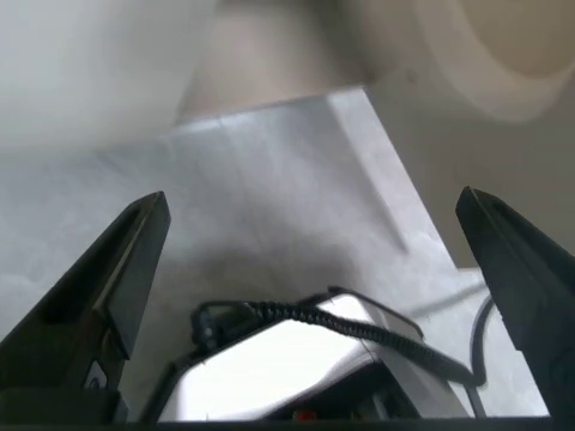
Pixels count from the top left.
Seen from the camera, the spot at pixel 207,96 lies further off than the spot at pixel 131,97 by about 0.15 m.
Relative to the camera, the spot at pixel 187,78 sits at a depth of 0.43 m.
Taking depth into account, the spot at pixel 187,78 and the spot at pixel 131,97 are 0.06 m apart.
The image puts the spot at pixel 446,383 at a depth of 0.56 m.
The distance from the camera to the spot at pixel 419,103 is 0.64 m.
The distance from the camera to the spot at pixel 324,328 is 0.47 m.
Taking depth into account, the spot at pixel 446,383 and the spot at pixel 304,223 are 0.36 m apart.
The depth at the spot at pixel 304,223 is 0.75 m.
